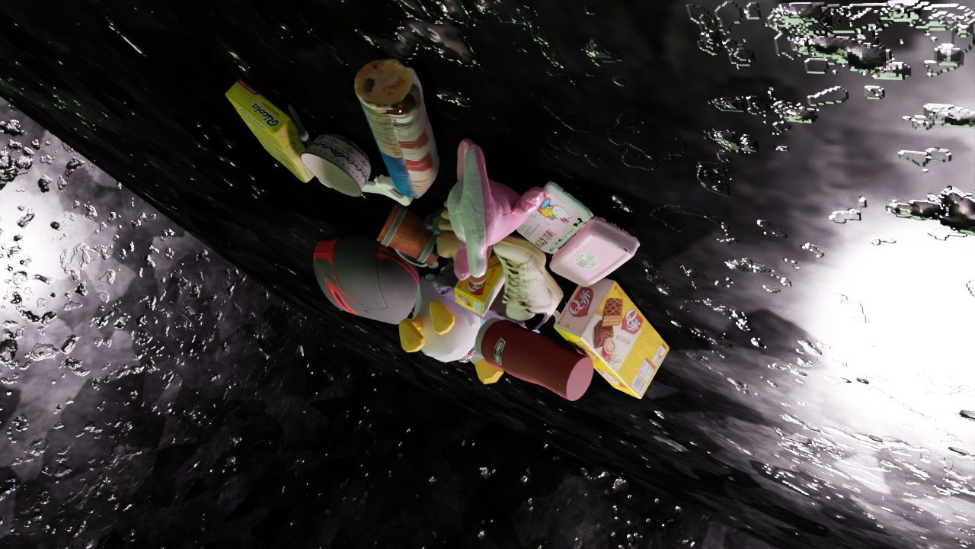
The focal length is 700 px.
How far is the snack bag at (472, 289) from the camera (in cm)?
132.3
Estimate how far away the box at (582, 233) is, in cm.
99.3
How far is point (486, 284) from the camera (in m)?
1.22
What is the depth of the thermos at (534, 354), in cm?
119.0
